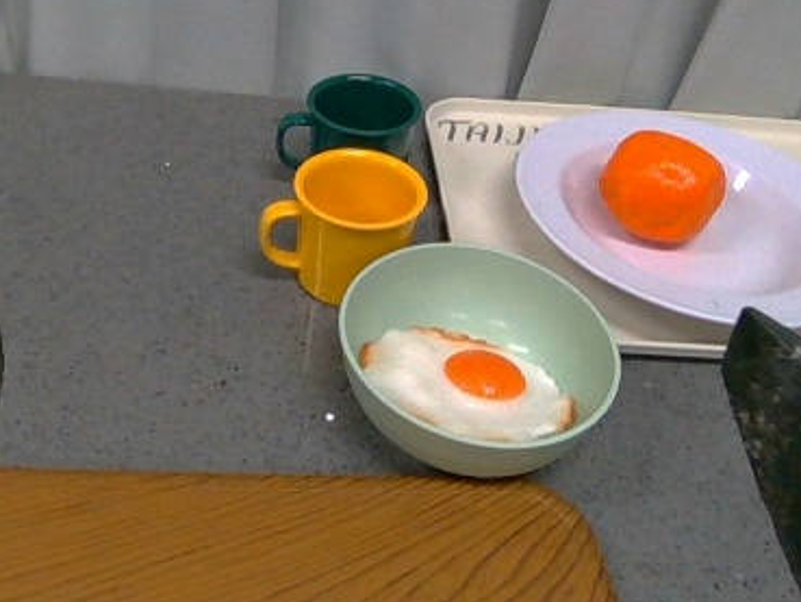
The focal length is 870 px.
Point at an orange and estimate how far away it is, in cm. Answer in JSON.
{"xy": [663, 185], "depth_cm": 54.1}
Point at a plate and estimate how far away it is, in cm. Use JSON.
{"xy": [789, 270], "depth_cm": 55.8}
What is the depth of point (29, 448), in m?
0.415
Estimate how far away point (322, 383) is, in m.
0.461
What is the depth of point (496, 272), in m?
0.468
